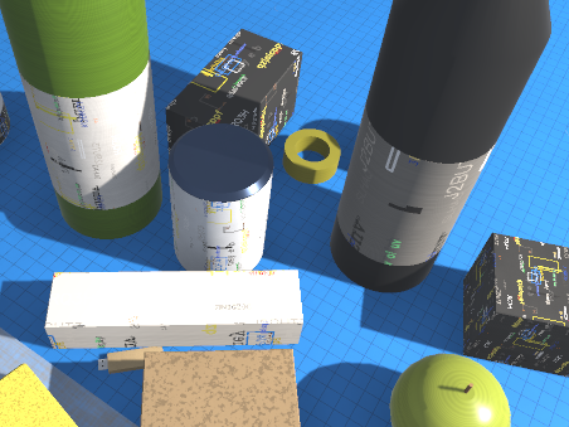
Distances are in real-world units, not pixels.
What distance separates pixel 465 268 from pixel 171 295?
24.7cm

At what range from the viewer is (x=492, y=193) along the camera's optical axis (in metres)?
0.595

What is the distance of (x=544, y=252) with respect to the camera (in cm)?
47.1

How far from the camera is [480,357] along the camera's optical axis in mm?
486

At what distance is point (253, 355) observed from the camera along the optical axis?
41.2 cm

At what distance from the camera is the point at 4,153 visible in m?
0.569

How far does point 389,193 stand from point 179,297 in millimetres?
166

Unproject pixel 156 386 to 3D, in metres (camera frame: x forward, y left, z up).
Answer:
(0.393, 0.080, -0.108)

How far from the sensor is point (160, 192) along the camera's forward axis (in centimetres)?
53.8

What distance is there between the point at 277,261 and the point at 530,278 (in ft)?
0.631

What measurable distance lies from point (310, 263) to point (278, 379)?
0.464ft

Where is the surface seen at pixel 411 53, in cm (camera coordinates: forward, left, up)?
(35.1, -6.9, 8.7)

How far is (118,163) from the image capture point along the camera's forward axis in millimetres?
457

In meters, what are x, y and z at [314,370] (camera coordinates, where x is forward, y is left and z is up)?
(0.469, -0.022, -0.116)

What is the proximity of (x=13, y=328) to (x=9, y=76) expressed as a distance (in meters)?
0.288

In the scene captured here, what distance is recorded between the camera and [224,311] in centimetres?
45.2

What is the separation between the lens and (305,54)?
0.694 meters
